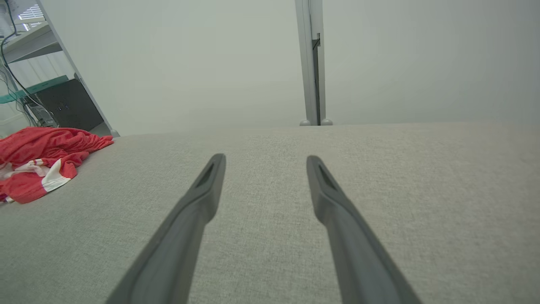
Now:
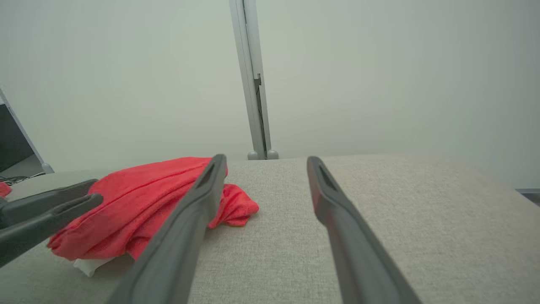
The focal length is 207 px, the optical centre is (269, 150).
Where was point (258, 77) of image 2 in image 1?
[317, 38]
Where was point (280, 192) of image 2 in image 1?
[356, 155]
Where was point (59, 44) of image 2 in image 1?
[120, 13]
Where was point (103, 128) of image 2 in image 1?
[162, 96]
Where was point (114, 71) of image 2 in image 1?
[171, 38]
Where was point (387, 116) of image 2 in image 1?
[468, 80]
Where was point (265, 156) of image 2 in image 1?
[319, 124]
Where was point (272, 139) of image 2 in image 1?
[327, 107]
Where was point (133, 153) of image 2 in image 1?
[189, 120]
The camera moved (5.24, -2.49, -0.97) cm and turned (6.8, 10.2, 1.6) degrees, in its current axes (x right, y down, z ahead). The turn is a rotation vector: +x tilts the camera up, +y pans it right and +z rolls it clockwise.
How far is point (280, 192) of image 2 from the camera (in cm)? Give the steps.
In image 1: (356, 155)
Lens distortion: small
With the camera's turn undone = (356, 155) rotated by (-6.8, -10.2, -1.6) degrees = (316, 177)
Disparity in x = 316 − 280 = 36 px
Pixels from centre = 316 − 269 = 47 px
Depth = (focal length × move right − pixels from centre × move ahead) / disparity = (207 × 5.24 − 47 × (-0.97)) / 36 = (1084.68 − (-45.59)) / 36 = 1130.27 / 36 = 31.4 cm
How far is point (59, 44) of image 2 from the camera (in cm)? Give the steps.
In image 1: (120, 13)
Lens distortion: too large to triangulate
Depth by eye ≈ 63.0 cm
